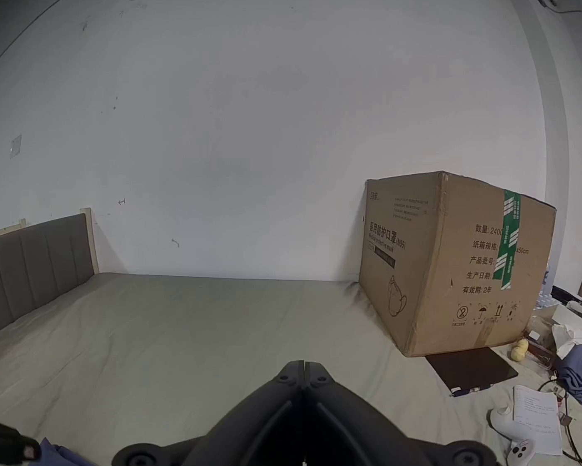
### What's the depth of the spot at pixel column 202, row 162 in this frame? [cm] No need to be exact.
about 105 centimeters

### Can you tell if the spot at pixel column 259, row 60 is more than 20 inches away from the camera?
yes

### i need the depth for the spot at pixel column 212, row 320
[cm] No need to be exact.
about 71 centimeters

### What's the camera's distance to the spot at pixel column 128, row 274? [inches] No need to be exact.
about 43 inches

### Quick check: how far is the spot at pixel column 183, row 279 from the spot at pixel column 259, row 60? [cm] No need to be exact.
about 112 centimeters

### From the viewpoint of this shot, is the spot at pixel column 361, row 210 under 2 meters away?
yes

